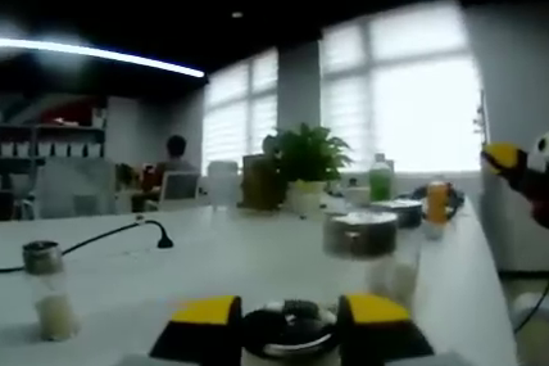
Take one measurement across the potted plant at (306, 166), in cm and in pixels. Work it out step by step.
True size ≈ 28.5 cm
Edge pixels: (281, 177), (346, 150)
Size in the image = √((346 - 281)² + (177 - 150)²) = 70 px
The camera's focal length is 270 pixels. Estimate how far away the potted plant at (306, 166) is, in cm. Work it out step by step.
Distance from the camera = focal length · true size / size in the image = 270 · 28.5 / 70 = 109.9 cm
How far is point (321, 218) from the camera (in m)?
0.909
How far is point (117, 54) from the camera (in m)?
2.740
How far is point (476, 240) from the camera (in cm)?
49.8
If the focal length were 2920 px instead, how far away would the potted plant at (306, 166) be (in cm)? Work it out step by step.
Distance from the camera = focal length · true size / size in the image = 2920 · 28.5 / 70 = 1188.9 cm
